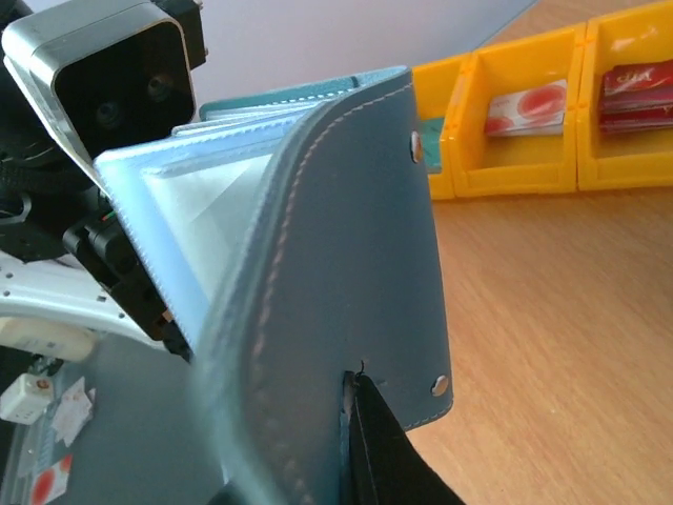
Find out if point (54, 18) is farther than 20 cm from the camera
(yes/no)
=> No
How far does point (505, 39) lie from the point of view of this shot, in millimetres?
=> 597 mm from the camera.
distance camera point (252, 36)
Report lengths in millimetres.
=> I'd say 575 mm.
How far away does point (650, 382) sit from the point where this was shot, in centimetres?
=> Roughly 30.9 cm.
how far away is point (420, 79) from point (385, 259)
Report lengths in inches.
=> Roughly 19.5 in in a straight line.
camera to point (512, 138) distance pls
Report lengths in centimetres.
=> Roughly 48.7 cm from the viewpoint.
